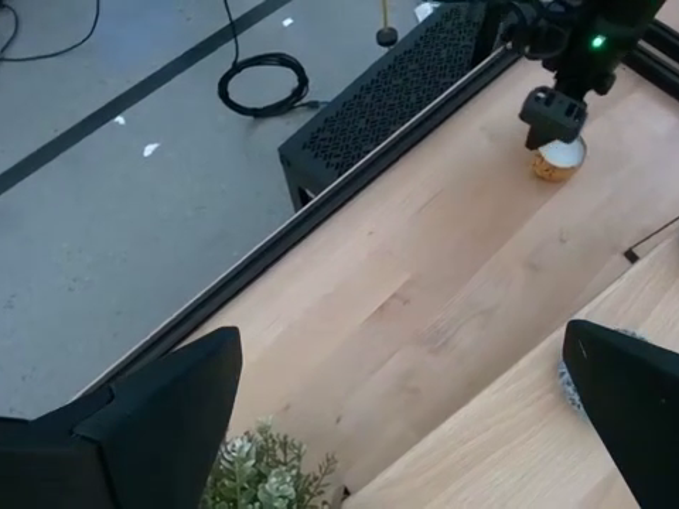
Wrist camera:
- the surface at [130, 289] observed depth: 140.9cm
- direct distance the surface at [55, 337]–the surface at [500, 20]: 140.7cm
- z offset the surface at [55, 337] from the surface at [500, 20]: 76.2cm
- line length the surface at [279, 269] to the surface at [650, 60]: 55.5cm
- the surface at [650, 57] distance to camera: 58.9cm
